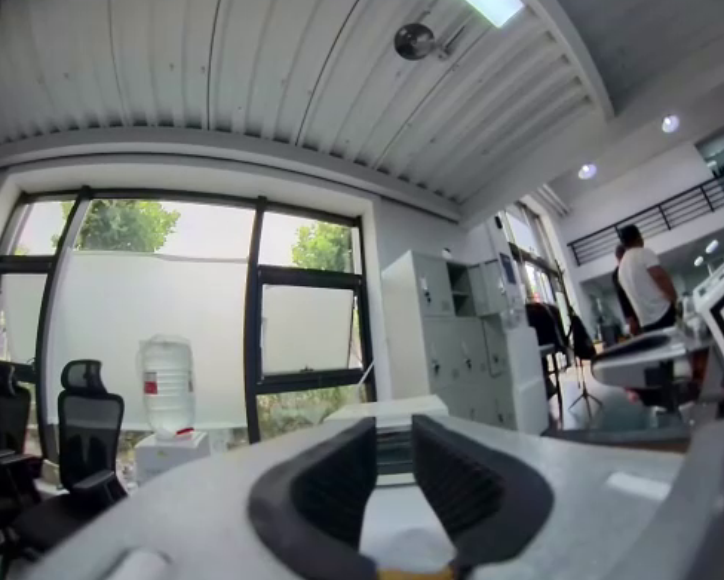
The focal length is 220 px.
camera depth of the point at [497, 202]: 1.97 metres
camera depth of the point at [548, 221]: 4.91 metres
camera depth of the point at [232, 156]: 1.44 metres
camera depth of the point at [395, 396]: 1.41 metres
